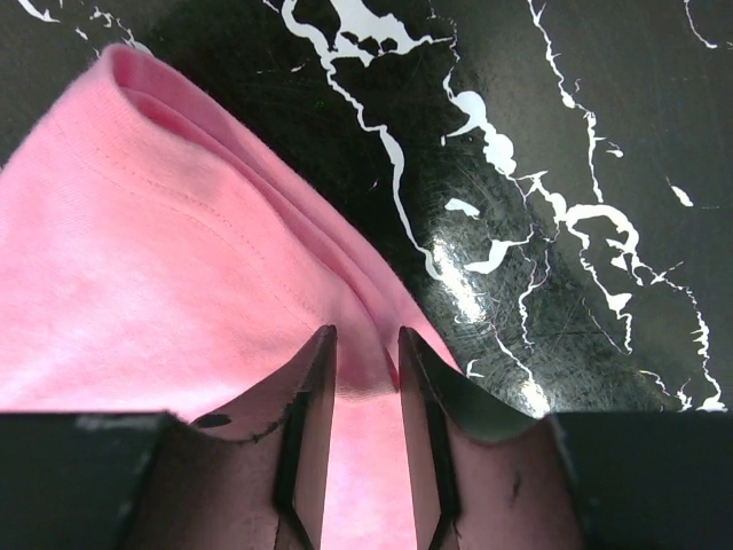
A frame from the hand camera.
The pink cloth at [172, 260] is on the left or the right of the end effector? It's left for the pink cloth.
I want to know how far the pink cloth is from the camera. Give it in m. No need to be exact. About 0.14 metres.
